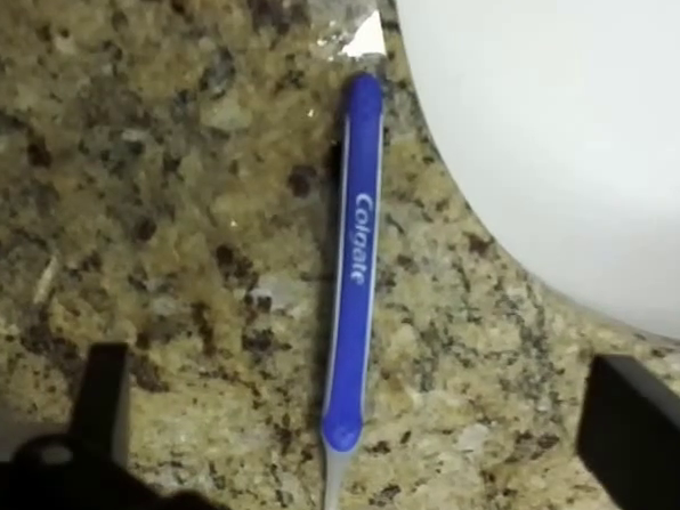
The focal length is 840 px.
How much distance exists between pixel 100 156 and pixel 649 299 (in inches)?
6.58

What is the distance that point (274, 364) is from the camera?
25.5 cm

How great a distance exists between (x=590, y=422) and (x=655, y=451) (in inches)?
0.92

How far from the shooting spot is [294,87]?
22.4cm

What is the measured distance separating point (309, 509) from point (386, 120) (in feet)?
0.429

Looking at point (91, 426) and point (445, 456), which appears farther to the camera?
point (445, 456)

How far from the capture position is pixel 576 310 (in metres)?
0.265

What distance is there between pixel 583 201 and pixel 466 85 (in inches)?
1.97

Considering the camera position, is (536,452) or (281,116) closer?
(281,116)

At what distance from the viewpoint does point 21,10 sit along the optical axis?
206 mm

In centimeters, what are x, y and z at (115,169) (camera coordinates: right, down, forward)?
(-6.2, -2.4, 22.5)

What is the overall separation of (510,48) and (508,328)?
83 millimetres

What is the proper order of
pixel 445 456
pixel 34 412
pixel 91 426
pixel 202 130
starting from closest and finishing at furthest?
pixel 91 426 < pixel 202 130 < pixel 34 412 < pixel 445 456

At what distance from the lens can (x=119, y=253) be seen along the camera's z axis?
0.234 meters

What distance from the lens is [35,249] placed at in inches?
9.03

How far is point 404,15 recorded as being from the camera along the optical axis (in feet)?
0.729

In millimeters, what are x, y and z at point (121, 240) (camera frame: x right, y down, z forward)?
(-62, -4, 232)

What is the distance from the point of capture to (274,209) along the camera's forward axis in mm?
236

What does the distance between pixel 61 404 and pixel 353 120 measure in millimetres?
123

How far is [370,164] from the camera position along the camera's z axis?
0.226 meters

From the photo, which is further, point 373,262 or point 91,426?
point 373,262

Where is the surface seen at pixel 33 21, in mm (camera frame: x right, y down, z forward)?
(-78, -60, 207)

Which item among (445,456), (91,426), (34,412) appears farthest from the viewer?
(445,456)
